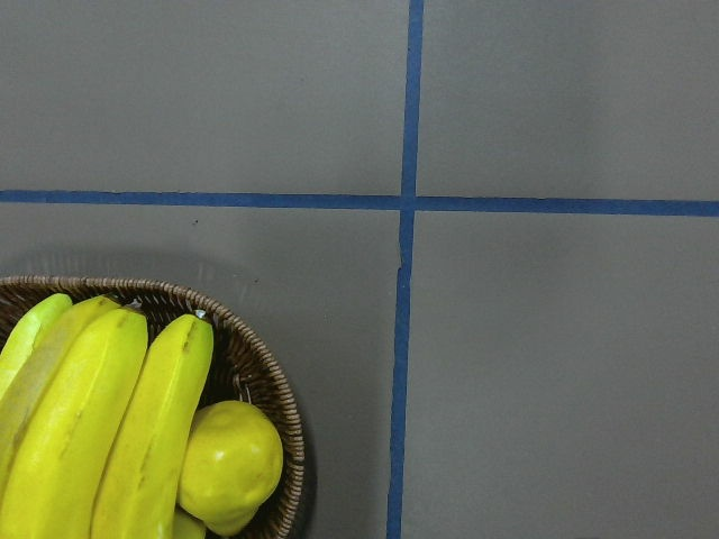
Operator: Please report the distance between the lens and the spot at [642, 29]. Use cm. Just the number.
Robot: 34.3
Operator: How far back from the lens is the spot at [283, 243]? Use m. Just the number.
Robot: 0.380
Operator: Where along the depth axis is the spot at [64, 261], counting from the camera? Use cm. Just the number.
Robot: 40.8
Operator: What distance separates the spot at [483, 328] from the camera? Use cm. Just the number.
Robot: 35.9
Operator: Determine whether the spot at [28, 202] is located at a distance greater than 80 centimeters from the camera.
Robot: no
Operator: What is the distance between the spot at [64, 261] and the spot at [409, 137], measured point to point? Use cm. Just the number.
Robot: 28.4
